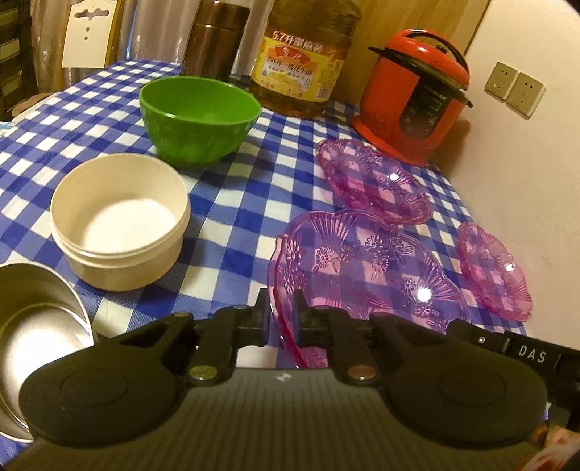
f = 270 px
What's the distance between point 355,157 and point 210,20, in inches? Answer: 15.6 in
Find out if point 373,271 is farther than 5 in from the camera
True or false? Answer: true
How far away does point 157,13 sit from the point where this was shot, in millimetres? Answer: 1042 mm
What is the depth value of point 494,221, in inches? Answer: 16.6 in
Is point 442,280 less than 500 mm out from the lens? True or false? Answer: true
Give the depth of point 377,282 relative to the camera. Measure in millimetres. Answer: 240 mm
